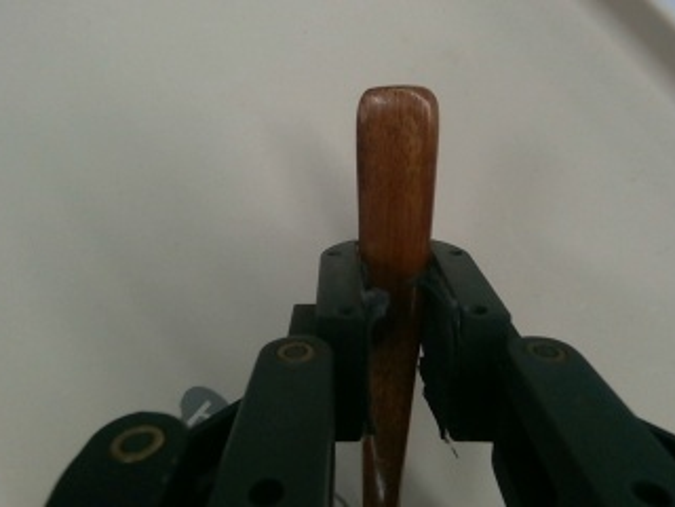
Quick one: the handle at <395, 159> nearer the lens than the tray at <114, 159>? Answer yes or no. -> yes
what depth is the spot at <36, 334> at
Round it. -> Its depth is about 0.16 meters.
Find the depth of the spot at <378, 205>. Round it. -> About 0.09 meters from the camera.
